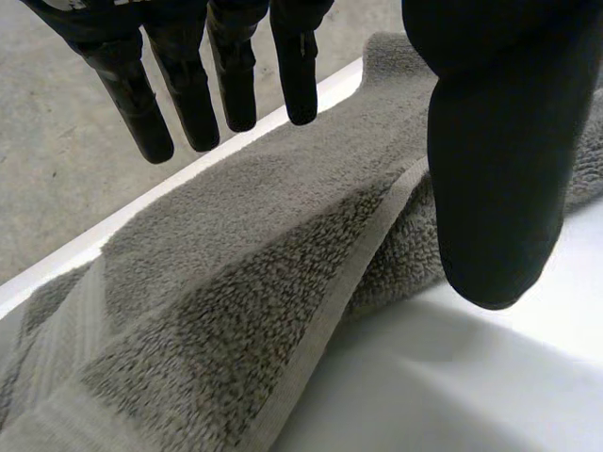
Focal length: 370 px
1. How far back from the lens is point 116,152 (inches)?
24.5
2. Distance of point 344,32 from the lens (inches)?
32.0
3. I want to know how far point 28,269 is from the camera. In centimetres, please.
57.1
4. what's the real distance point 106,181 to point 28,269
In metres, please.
0.181
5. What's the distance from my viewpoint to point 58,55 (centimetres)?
55.9
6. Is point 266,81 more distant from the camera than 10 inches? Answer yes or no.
yes
